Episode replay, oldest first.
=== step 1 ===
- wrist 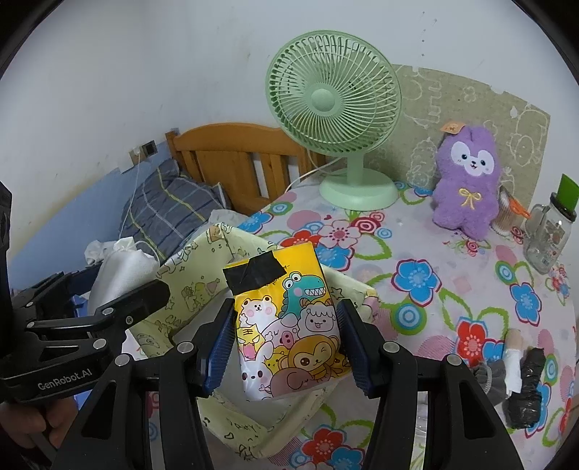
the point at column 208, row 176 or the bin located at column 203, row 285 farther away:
point at column 208, row 176
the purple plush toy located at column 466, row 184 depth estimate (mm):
276
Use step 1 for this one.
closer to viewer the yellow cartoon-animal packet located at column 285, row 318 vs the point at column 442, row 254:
yellow cartoon-animal packet located at column 285, row 318
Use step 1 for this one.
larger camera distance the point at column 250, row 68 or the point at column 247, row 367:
point at column 250, row 68
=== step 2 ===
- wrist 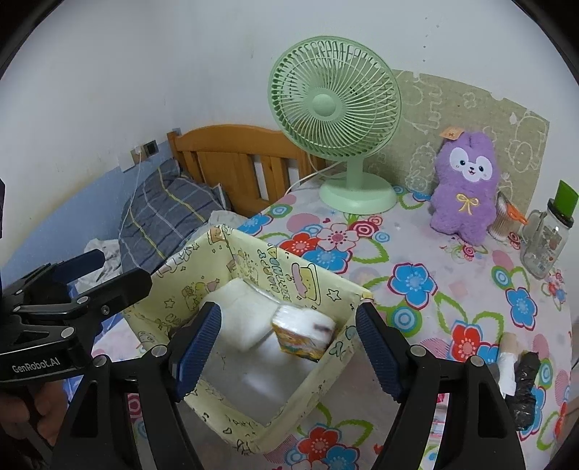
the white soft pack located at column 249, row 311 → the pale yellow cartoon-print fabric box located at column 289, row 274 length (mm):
68
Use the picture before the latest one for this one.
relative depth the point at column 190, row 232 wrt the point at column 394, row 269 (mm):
491
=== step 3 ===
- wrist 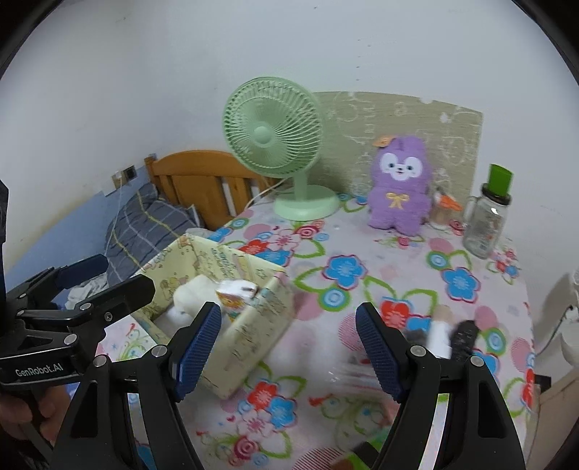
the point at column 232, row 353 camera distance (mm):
196
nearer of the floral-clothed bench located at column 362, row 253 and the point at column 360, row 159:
floral-clothed bench located at column 362, row 253
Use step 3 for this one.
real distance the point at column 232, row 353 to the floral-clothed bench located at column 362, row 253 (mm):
292
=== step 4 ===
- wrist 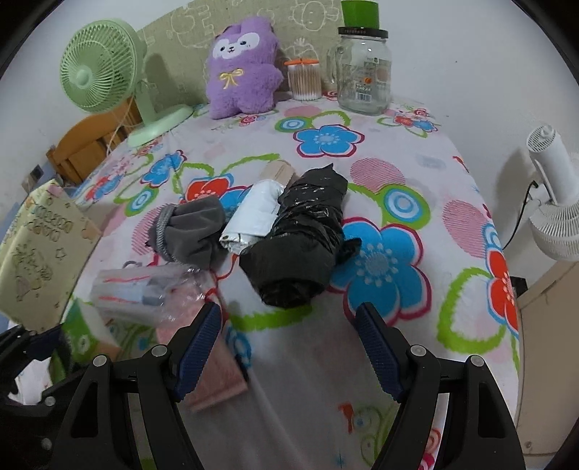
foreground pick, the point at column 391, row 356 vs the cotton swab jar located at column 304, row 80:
point at column 391, row 356
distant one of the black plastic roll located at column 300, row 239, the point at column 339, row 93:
point at column 339, row 93
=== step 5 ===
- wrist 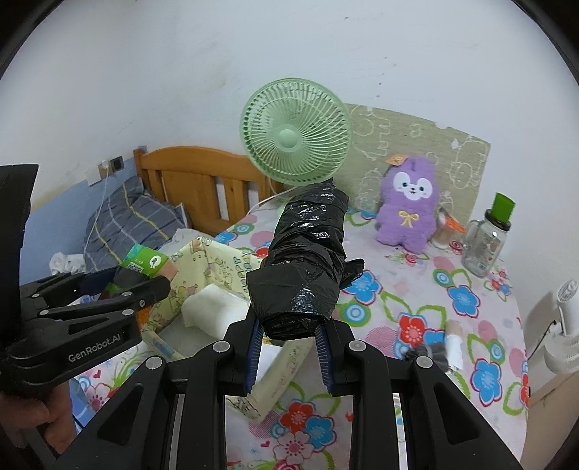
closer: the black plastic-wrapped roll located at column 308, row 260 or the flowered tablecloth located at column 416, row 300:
black plastic-wrapped roll
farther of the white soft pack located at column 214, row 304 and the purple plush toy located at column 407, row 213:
purple plush toy
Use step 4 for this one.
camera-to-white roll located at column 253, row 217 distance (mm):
146
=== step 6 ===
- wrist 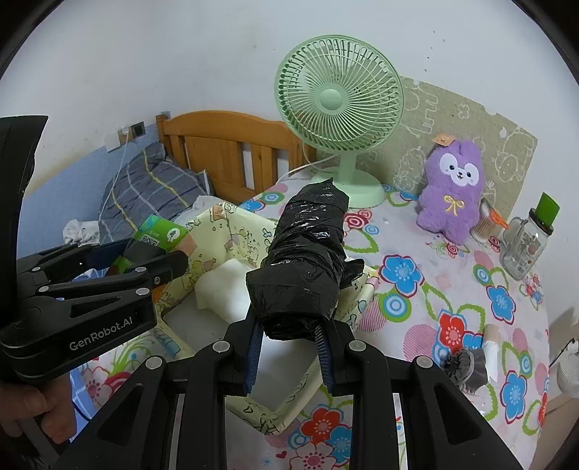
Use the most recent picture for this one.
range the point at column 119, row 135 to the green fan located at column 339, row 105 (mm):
1162
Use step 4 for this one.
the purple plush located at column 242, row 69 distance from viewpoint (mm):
265
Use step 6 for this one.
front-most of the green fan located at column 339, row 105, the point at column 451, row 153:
green fan located at column 339, row 105
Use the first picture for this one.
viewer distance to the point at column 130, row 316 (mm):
96
